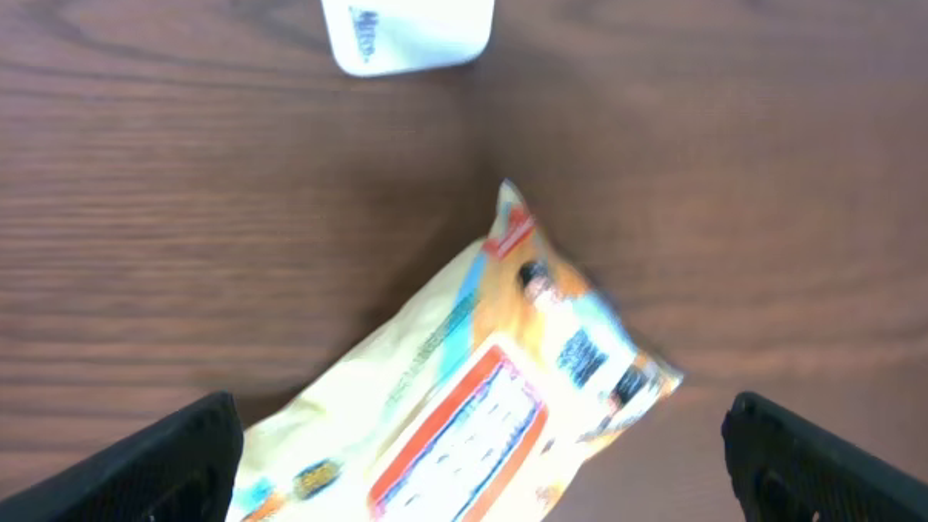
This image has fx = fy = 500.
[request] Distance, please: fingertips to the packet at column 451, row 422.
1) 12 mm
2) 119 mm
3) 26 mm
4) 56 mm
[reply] 2
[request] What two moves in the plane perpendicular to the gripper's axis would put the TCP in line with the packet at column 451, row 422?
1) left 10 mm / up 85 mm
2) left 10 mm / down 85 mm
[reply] 2
